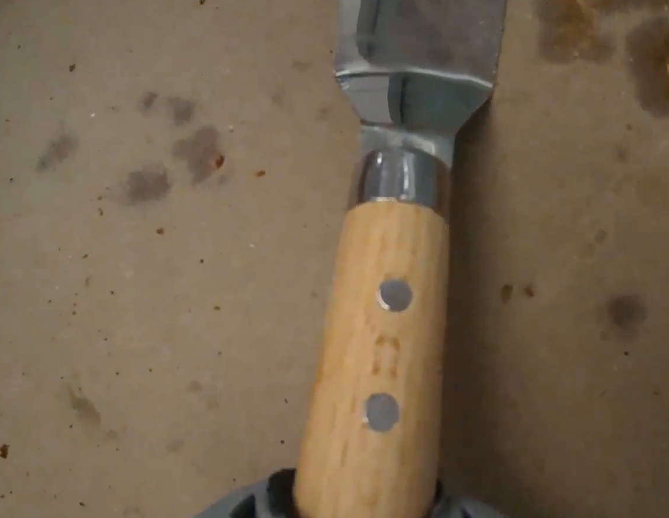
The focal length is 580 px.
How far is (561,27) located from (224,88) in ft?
0.310

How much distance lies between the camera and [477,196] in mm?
146

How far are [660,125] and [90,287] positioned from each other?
6.27 inches

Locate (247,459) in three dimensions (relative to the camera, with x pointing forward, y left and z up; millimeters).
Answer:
(140, 22, -50)

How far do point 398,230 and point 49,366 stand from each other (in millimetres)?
105

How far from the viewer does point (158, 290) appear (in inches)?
6.03

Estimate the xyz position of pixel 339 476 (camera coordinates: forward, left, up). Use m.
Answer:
(0.096, -0.001, -0.037)

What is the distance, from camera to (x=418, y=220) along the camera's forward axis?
0.117 metres

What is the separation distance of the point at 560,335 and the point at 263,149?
9.2 centimetres

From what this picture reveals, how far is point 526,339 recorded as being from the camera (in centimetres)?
13.7

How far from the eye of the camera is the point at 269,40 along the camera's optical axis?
0.165 metres

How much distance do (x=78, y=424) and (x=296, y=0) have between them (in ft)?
0.439

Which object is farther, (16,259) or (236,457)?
(16,259)

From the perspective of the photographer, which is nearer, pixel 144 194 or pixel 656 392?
pixel 656 392

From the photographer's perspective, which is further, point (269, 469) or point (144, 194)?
point (144, 194)

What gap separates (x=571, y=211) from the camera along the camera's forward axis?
142 millimetres

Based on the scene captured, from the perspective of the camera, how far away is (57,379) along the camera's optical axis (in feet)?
0.498

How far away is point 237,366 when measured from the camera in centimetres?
14.6

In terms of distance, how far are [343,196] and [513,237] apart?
45mm

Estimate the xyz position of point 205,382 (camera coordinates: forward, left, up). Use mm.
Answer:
(146, 34, -31)

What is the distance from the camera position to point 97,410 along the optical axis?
0.486 ft
